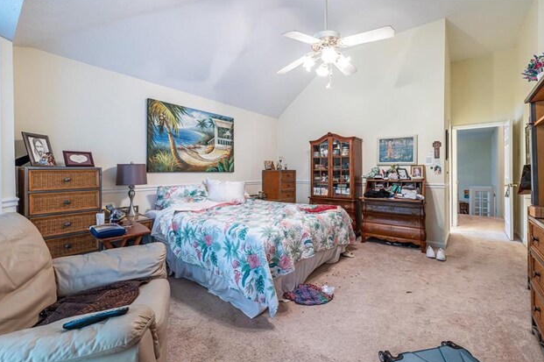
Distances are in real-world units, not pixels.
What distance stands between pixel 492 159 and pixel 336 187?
18.8 ft

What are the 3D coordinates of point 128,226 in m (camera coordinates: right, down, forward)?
(-1.48, 0.47, 2.54)

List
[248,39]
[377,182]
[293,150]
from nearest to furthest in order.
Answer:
[248,39]
[377,182]
[293,150]

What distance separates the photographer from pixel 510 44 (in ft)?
14.1

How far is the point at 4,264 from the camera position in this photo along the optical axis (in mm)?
1136

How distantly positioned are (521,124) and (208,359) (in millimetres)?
5452

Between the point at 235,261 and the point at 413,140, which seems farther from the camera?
the point at 413,140

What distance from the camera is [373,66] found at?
441cm

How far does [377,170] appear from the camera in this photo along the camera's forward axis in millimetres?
4301

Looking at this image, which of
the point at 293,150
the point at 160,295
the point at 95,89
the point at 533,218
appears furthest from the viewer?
the point at 293,150

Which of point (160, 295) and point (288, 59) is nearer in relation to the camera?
point (160, 295)

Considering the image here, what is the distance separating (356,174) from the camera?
445 cm

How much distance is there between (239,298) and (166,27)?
3066 mm

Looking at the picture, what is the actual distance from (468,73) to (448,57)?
3.42ft

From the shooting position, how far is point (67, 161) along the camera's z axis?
2.54 meters

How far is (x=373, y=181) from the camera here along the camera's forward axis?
167 inches

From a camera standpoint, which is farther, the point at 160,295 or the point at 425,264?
the point at 425,264

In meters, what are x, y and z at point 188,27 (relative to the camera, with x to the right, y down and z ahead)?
(-1.02, -1.87, 3.02)

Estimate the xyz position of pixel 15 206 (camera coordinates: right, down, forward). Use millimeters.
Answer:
(-2159, 213, 2075)

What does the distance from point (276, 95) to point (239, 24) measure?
1823 millimetres

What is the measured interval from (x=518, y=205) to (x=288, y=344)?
5.14m

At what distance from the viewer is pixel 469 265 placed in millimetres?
3111

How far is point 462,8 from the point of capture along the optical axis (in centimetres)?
345
